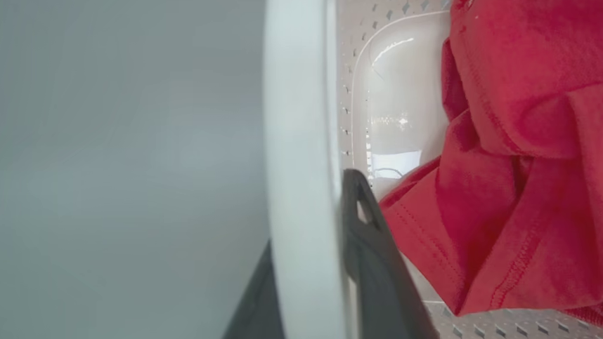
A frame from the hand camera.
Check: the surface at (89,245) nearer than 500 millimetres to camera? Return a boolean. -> True
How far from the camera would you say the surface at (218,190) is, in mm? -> About 354 millimetres.
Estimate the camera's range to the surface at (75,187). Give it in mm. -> About 356 millimetres.
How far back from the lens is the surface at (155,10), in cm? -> About 35.6 centimetres.
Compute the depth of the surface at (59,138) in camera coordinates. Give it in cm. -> About 35.6 centimetres.
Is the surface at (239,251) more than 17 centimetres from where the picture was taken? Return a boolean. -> True
